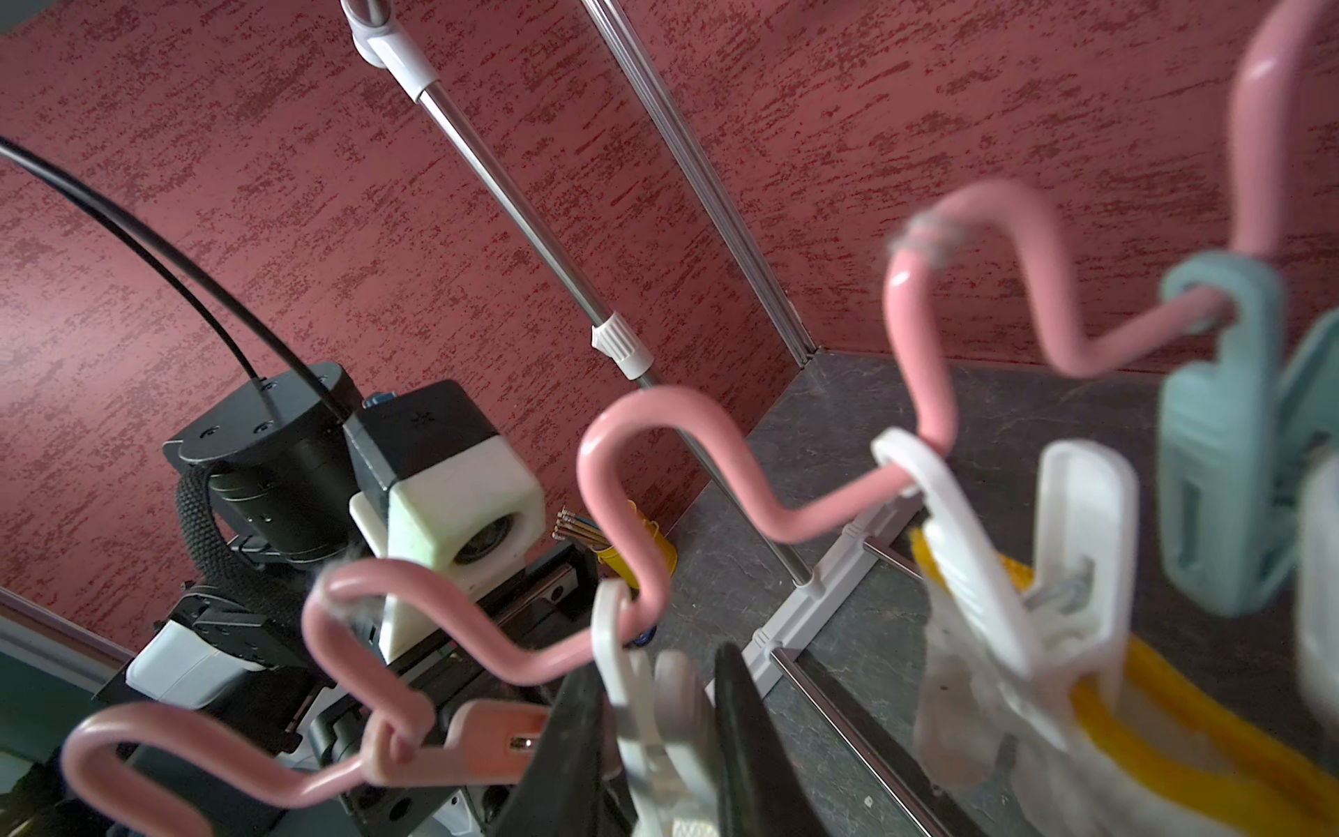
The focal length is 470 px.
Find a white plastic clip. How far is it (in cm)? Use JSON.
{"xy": [616, 341], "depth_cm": 38.1}
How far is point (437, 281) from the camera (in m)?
0.675
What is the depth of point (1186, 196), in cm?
39.7
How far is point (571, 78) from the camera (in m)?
0.715
